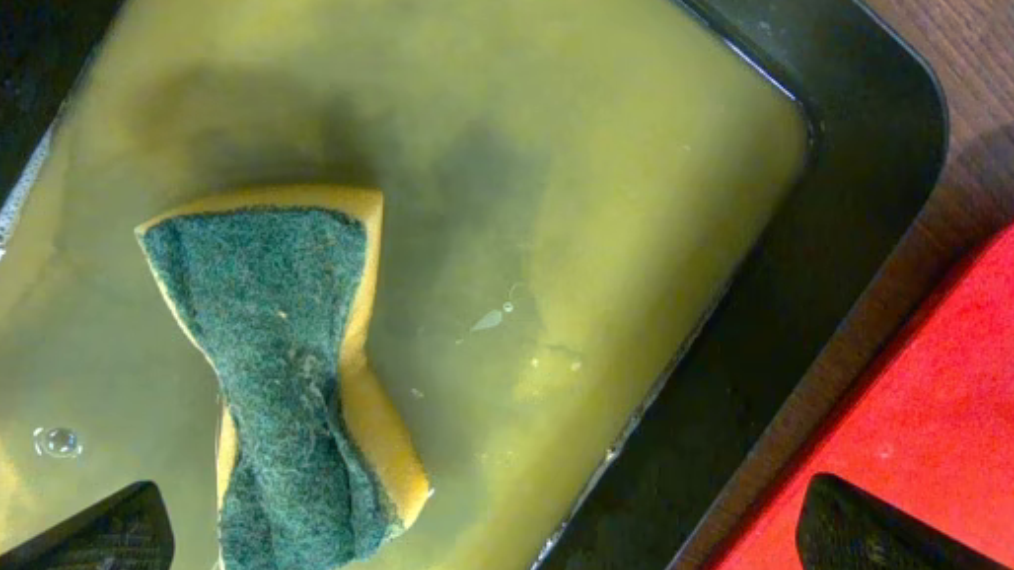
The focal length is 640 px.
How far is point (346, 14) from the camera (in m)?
0.16
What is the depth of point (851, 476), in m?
0.22
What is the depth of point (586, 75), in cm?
17.2
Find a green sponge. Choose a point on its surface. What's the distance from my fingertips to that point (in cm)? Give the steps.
Where the fingertips would meet: at (484, 514), depth ≈ 9.5 cm
Green sponge: at (257, 255), depth ≈ 13.9 cm
Forward = object depth - fingertip depth = 13.9 - 9.5 = 4.4 cm
Right of the fingertips ≈ -5.0 cm
Down from the fingertips ≈ -4.1 cm
Distance = sqrt(forward^2 + right^2 + down^2) = sqrt(4.4^2 + (-5.0)^2 + (-4.1)^2) = 7.8 cm
